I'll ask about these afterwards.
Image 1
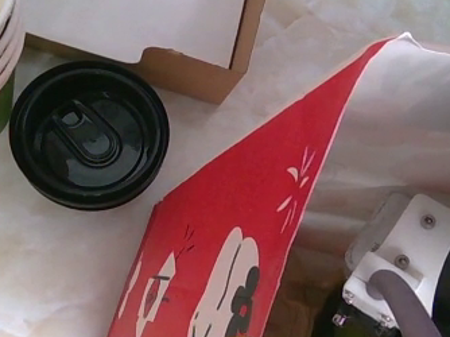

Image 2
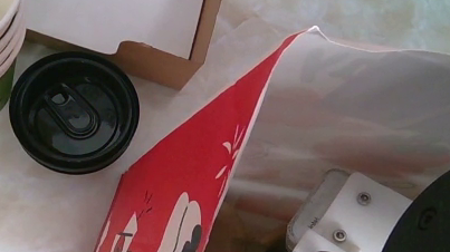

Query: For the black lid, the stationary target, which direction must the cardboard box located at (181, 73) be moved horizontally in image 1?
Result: Left
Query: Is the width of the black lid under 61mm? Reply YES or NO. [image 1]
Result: NO
